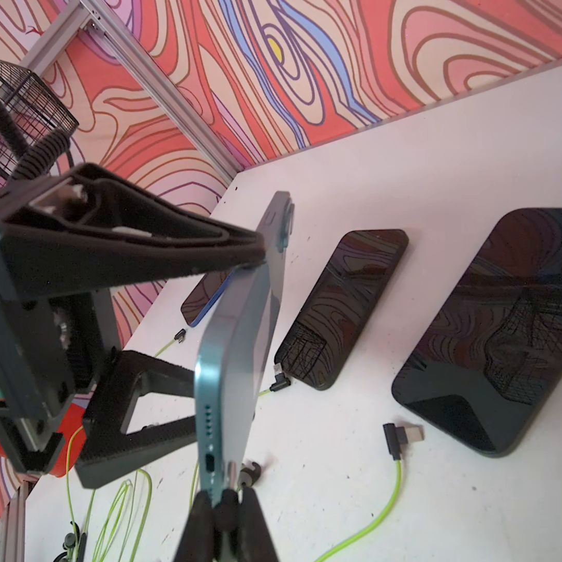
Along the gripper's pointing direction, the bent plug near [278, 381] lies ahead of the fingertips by 19.3 centimetres.
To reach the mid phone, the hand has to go right.
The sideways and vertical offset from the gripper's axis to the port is 0.6 centimetres left and 1.3 centimetres up.
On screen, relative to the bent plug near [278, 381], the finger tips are lower.
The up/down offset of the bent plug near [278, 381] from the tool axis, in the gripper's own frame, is 10.7 centimetres down.
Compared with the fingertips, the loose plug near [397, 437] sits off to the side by 10.3 centimetres right.
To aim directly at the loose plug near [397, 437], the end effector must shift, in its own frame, down.
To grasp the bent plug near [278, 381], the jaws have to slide right.
